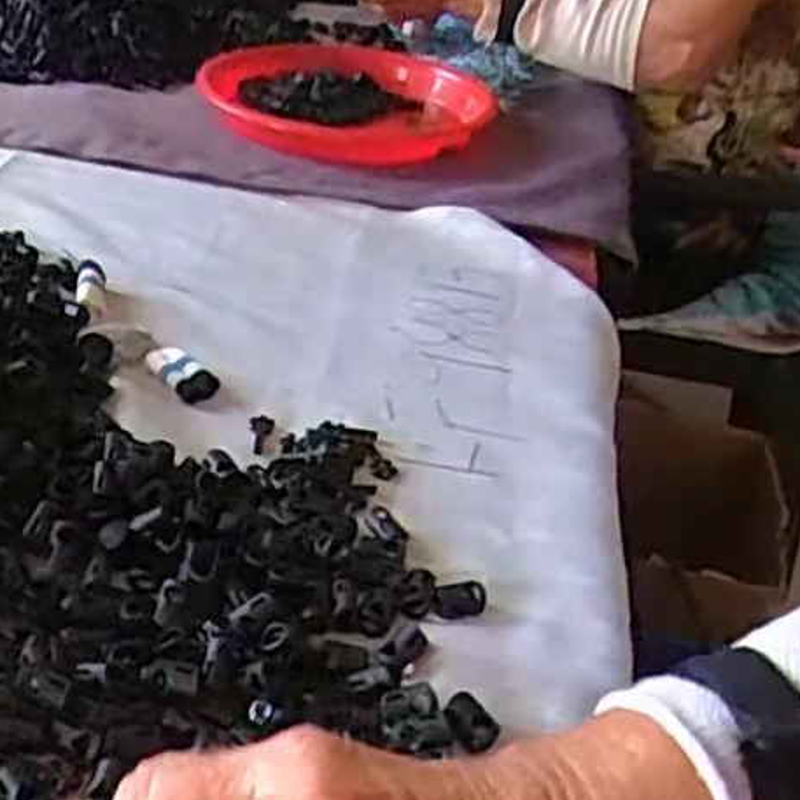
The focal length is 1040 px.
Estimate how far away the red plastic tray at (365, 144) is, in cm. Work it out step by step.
Edges: (194, 82), (498, 112)
True size ≈ 22.5 cm
Apparent size = √((498 - 194)² + (112 - 82)²) = 305 px
Distance = focal length · true size / apparent size = 1040 · 22.5 / 305 = 76.7 cm
